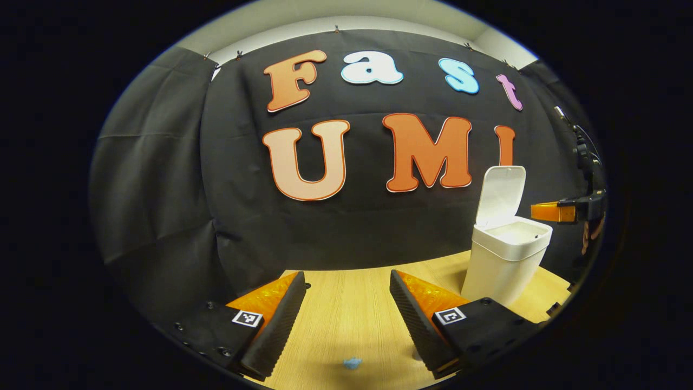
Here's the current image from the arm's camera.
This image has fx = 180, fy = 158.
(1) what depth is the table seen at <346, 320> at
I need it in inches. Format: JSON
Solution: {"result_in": 15.0}
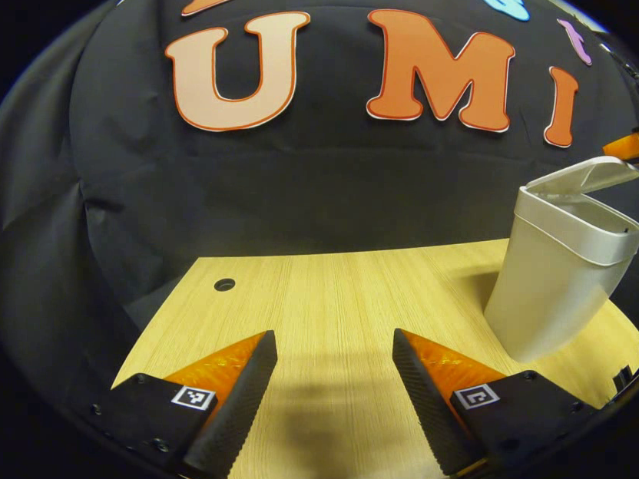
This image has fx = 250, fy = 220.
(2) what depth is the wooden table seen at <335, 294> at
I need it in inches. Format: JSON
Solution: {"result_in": 19.3}
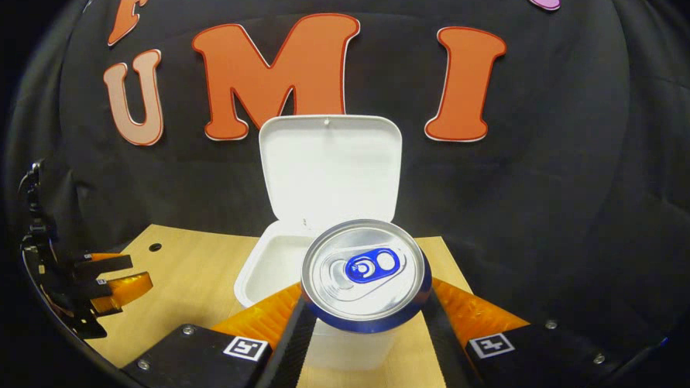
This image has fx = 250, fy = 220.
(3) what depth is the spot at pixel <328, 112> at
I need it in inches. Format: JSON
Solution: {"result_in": 17.3}
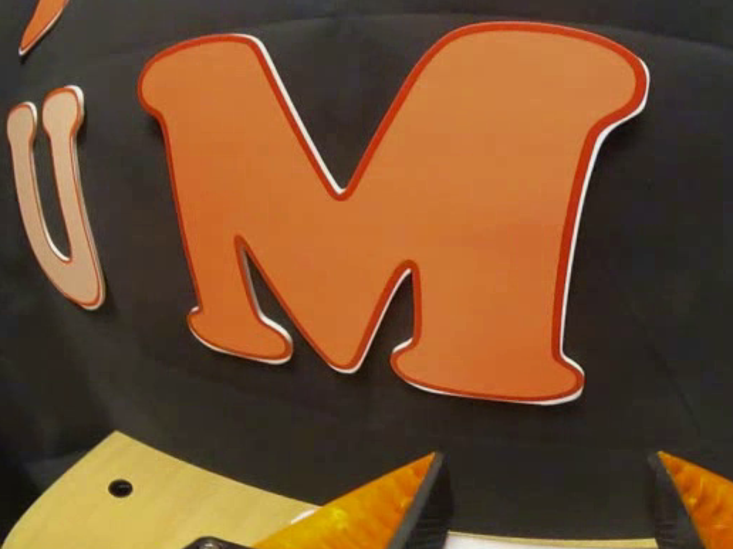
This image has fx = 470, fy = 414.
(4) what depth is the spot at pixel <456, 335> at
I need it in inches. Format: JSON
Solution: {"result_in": 10.4}
